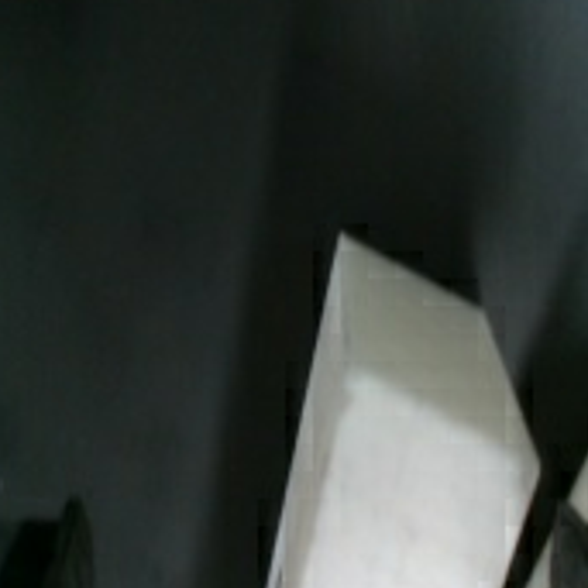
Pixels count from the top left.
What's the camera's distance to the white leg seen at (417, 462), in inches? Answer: 3.3 inches.
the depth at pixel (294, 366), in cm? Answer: Its depth is about 11.5 centimeters.
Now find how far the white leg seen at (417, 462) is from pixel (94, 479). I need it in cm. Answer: I get 7.5 centimeters.
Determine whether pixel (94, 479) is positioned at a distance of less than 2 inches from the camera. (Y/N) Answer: N
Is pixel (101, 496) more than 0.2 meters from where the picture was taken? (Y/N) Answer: N
